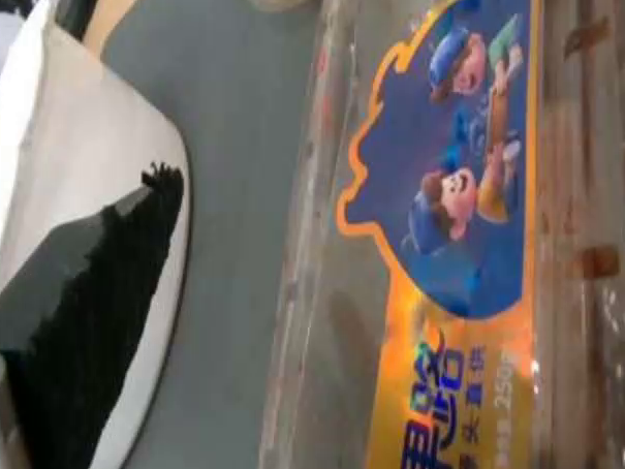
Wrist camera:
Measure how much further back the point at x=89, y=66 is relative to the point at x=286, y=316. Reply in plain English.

In this image, the point at x=89, y=66 is behind the point at x=286, y=316 by roughly 86 millimetres.

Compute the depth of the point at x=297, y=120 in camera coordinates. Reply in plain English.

Relative to the camera, the point at x=297, y=120 sits at a depth of 212 millimetres.

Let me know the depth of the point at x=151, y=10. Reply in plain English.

From the viewpoint of this photo, the point at x=151, y=10 is 430 millimetres away.

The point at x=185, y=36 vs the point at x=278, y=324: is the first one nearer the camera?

no

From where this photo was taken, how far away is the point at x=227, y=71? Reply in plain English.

As far as I can tell, the point at x=227, y=71 is 279 millimetres from the camera.

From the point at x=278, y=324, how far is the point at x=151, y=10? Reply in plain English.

The 3D distance between the point at x=278, y=324 and the point at x=151, y=10 comes to 318 millimetres.

